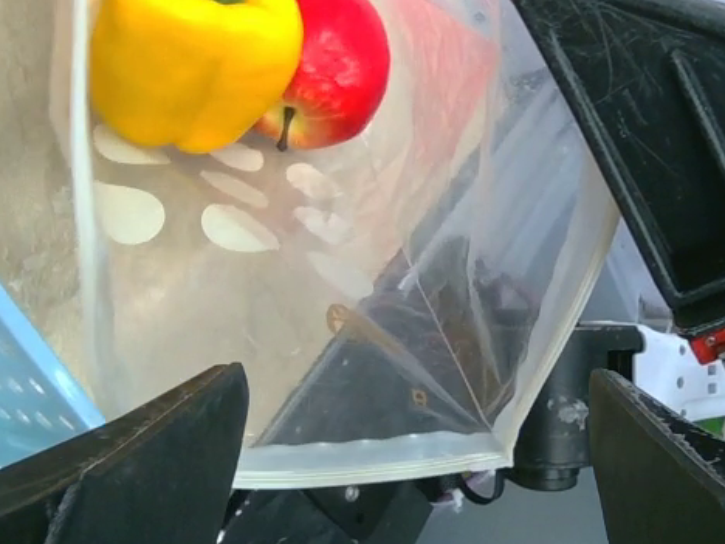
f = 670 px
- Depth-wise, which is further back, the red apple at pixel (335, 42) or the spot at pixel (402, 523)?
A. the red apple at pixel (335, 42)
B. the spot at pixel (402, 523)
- B.
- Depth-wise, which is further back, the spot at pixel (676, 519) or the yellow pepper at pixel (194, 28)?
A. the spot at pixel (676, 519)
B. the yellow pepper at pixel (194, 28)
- B.
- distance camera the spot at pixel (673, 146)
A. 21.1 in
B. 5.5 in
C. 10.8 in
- B.
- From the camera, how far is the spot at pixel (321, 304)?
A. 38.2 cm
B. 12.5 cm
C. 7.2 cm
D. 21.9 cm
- A.
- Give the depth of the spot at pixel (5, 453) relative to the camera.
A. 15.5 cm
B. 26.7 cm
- B.
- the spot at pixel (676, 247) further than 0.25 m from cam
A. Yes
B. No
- B.
